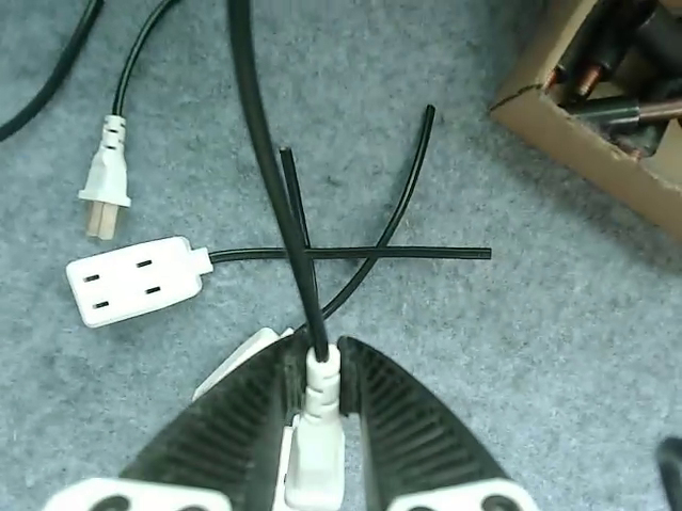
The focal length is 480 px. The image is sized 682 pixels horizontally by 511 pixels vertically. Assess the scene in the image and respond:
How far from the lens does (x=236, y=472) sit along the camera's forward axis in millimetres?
80

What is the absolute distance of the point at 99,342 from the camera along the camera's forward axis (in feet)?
0.752

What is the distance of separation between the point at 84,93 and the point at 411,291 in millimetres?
176

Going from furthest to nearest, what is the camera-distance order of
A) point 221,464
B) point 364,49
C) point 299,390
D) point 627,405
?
point 627,405
point 364,49
point 299,390
point 221,464

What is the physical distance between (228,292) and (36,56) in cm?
13.6

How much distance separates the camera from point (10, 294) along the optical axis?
0.224m

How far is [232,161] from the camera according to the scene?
0.227 m

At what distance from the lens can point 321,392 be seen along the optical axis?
0.112 meters

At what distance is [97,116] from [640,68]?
10.07 inches

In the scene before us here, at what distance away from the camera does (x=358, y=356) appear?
114mm

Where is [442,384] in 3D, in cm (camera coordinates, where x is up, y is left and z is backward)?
(-6.5, -5.1, -24.2)

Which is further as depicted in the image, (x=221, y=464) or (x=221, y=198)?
(x=221, y=198)

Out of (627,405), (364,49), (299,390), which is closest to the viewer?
(299,390)

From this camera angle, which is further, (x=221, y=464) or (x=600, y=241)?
(x=600, y=241)

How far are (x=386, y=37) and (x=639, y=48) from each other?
0.372 feet

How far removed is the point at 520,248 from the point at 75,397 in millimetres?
226

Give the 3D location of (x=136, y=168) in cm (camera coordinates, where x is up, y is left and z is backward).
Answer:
(4.0, 9.4, -22.4)

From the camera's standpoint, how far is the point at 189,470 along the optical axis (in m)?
0.079

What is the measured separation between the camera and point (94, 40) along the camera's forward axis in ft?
0.719

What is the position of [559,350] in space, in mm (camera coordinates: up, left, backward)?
(-49, -112, -244)

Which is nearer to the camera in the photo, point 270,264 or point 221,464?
point 221,464

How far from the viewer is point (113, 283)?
207 millimetres

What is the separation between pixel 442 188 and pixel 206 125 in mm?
115
